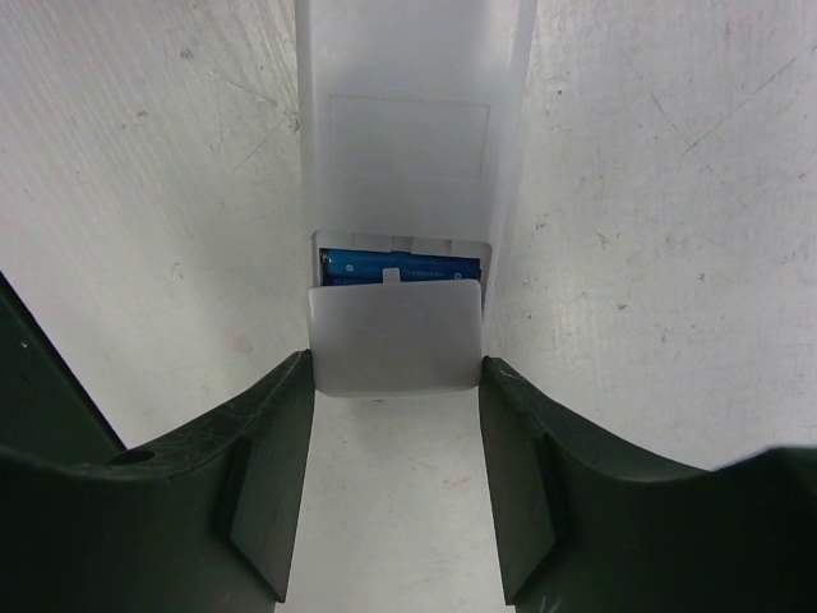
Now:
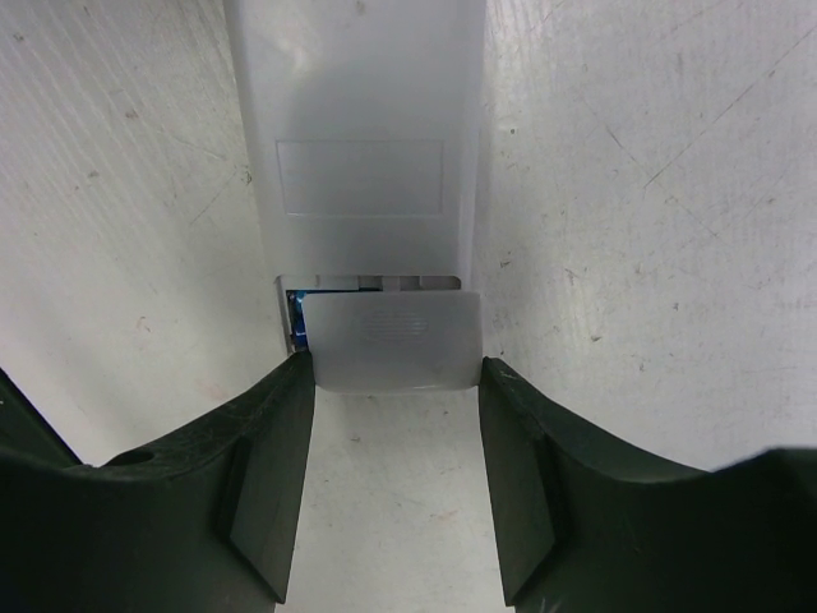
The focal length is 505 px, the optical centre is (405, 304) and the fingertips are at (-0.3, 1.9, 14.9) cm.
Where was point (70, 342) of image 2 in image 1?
[101, 286]
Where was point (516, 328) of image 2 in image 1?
[545, 292]
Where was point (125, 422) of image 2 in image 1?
[149, 372]
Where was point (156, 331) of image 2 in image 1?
[189, 278]
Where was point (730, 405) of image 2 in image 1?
[746, 380]
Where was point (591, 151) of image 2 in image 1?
[634, 116]
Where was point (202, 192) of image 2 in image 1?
[248, 137]
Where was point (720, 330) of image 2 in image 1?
[742, 303]
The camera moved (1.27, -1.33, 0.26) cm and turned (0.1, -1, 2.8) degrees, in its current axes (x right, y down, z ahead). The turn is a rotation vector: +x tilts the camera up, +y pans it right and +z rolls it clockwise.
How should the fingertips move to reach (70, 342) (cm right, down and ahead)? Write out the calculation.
Match in image 1: (101, 286)
Lens distortion: small
Without the rotation = (101, 286) rotated by (-0.1, 1, -2.8) degrees = (112, 302)
Shift in x = 112 - 70 = 42 px
Pixels from centre = 112 - 405 = -293 px
Depth = (focal length * move right - pixels from centre * move ahead) / shift = (505 * 1.27 - (-293) * 0.26) / 42 = (641.35 - (-76.18)) / 42 = 717.53 / 42 = 17.1 cm
Right of the camera: about -11.5 cm
Down from the camera: about 1.3 cm
From the fingertips = (right, down, depth) - fingertips = (-11.5, 1.3, 17.1) - (-0.3, 1.9, 14.9) = (-11.2, -0.6, 2.2) cm
Would the fingertips close on that exact spot? no
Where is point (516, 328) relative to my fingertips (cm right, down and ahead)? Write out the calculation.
Match in image 1: (545, 292)
Lens distortion: small
Without the rotation = (545, 292) rotated by (-0.1, 1, -2.8) degrees = (554, 286)
Shift in y = 286 - 328 = -42 px
Pixels from centre = 286 - 304 = -18 px
Depth = (focal length * move down - pixels from centre * move ahead) / shift = (505 * (-1.33) - (-18) * 0.26) / (-42) = (-671.65 - (-4.68)) / (-42) = -666.97 / (-42) = 15.9 cm
Right of the camera = (x - centre x) * depth / focal length = (516 - 405) * 15.9 / 505 = 3.5 cm
Down from the camera = (y - centre y) * depth / focal length = (328 - 304) * 15.9 / 505 = 0.8 cm
From the fingertips = (right, down, depth) - fingertips = (3.5, 0.8, 15.9) - (-0.3, 1.9, 14.9) = (3.8, -1.1, 1.0) cm
Would the fingertips close on that exact spot? maybe
